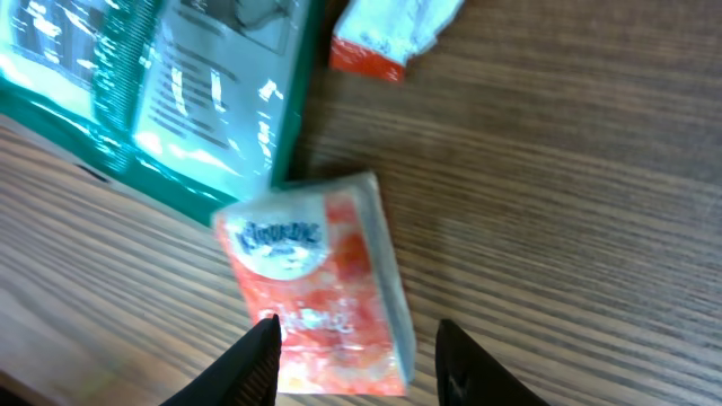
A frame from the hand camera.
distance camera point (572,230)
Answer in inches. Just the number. 4.4
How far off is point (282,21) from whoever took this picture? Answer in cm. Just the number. 10.9
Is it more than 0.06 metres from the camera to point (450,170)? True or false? true
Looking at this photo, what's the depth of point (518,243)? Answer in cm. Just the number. 11.8
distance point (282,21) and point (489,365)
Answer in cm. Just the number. 10.5
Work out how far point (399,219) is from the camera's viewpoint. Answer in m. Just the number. 0.131
